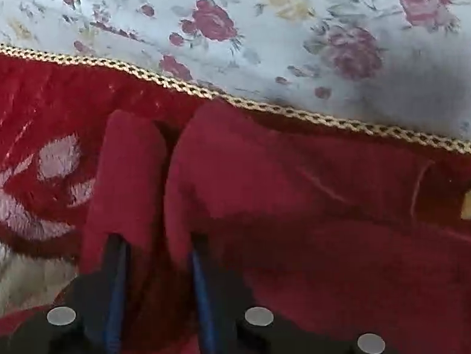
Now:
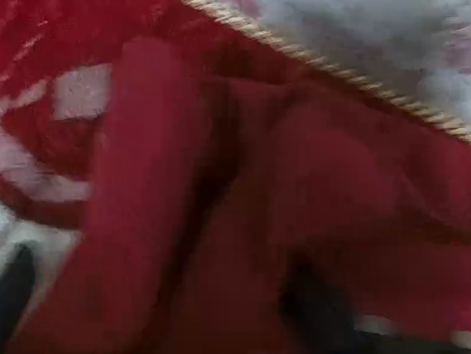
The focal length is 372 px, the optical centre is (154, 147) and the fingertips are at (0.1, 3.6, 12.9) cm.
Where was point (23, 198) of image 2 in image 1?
[18, 238]
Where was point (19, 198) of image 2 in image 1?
[15, 238]
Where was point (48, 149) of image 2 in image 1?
[34, 201]
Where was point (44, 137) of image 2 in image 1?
[31, 193]
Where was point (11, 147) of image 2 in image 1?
[9, 202]
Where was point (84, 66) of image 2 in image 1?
[60, 137]
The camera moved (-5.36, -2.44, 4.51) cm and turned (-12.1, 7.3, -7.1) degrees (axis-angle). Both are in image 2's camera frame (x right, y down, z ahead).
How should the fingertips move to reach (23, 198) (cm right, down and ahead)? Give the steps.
Same point in image 1: (18, 238)
Lens distortion: too large to triangulate
Depth ≈ 15.8 cm
Right of the camera ≈ -5.8 cm
Down from the camera ≈ 2.3 cm
Offset = (right, down, depth) - fingertips = (-5.8, 2.3, 15.8) - (0.1, 3.6, 12.9) = (-5.9, -1.3, 2.9) cm
Is that point where the fingertips would close? no
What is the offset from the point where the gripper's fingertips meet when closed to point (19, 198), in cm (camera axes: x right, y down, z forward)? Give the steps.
Same point in image 1: (15, 238)
Lens distortion: too large to triangulate
Depth ≈ 15.8 cm
Right of the camera ≈ -6.0 cm
Down from the camera ≈ 2.3 cm
Offset = (right, down, depth) - fingertips = (-6.0, 2.3, 15.8) - (0.1, 3.6, 12.9) = (-6.1, -1.3, 2.9) cm
Is that point where the fingertips would close? no
